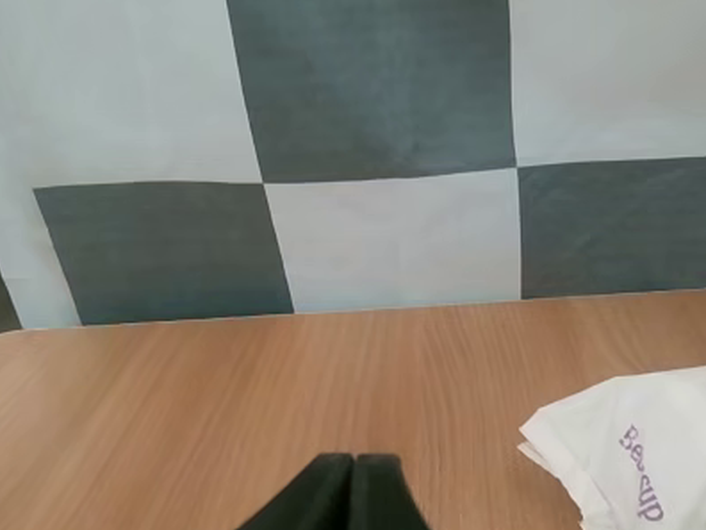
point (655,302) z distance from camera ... 16 in.
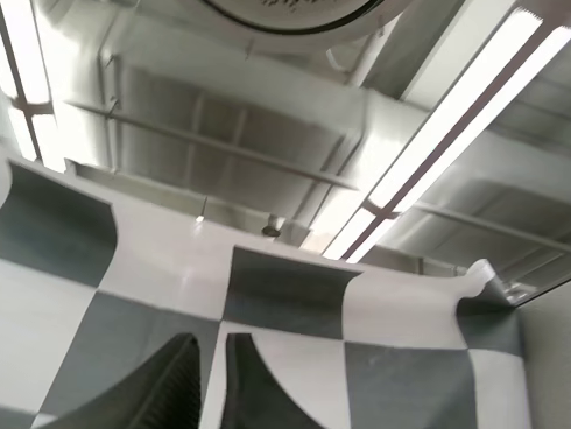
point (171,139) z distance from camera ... 80 in.
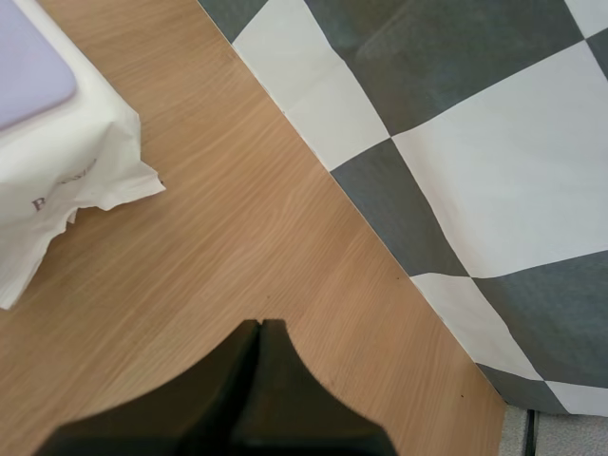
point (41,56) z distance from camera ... 7 in.
